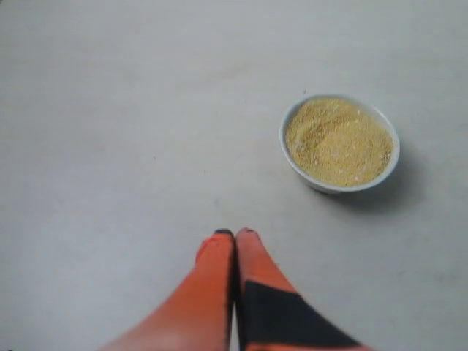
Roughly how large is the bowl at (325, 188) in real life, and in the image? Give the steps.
Physical span: about 12.4 cm
Edge pixels: (281, 144), (399, 144)
Apparent span = 399 - 281 = 118 px
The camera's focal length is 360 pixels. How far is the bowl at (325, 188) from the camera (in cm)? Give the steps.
Depth = focal length * physical span / apparent span = 360 * 12.4 / 118 = 37.8 cm
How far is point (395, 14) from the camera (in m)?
0.553
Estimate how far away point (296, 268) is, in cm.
37.2
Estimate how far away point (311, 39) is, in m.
0.532
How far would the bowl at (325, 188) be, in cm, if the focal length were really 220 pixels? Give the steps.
Depth = focal length * physical span / apparent span = 220 * 12.4 / 118 = 23.1 cm
